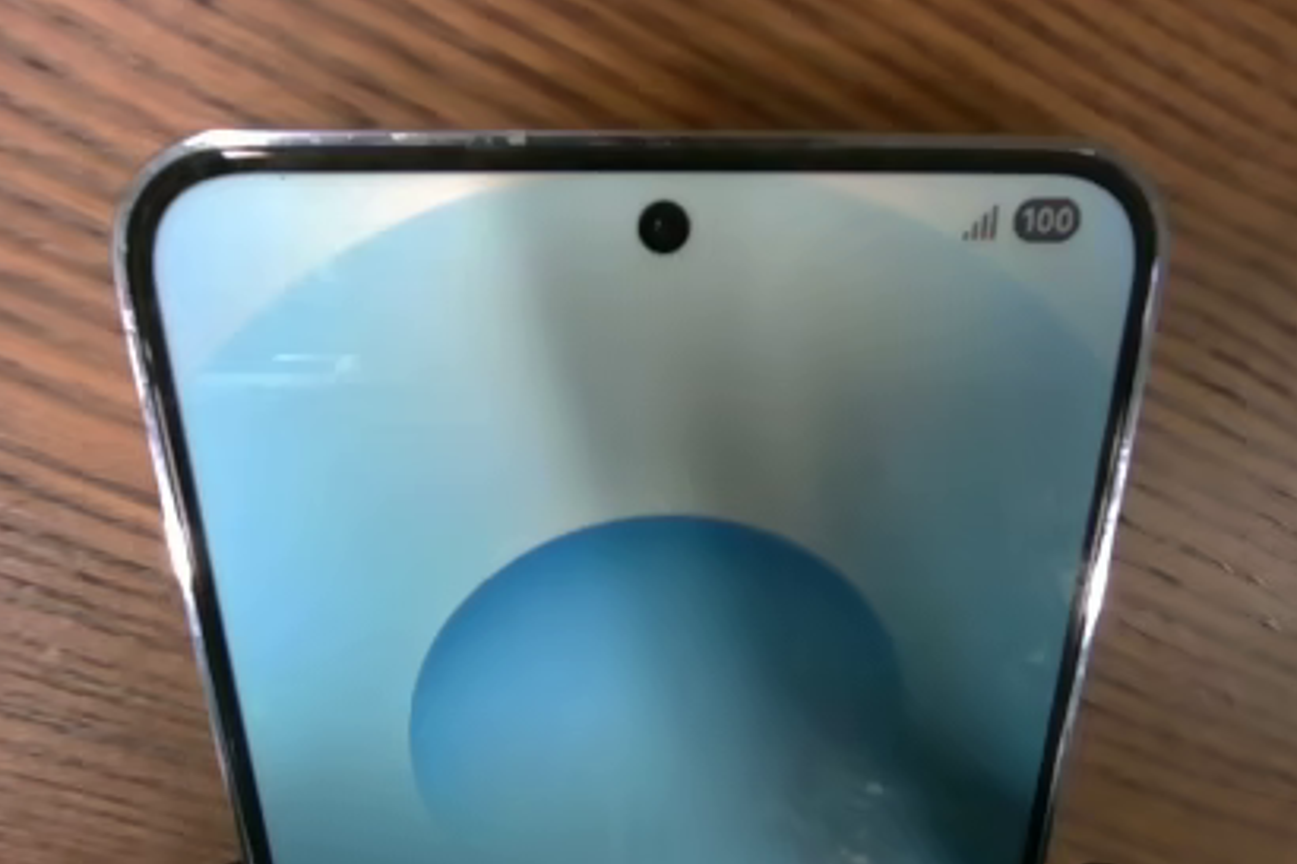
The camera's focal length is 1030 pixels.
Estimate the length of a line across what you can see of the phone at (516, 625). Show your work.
Actual size ≈ 7.1 cm
Edges: (194, 625), (1089, 625)
Apparent size = 1089 − 194 = 895 px
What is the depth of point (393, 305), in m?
0.07
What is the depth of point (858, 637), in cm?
8.1
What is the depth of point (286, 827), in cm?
8.6
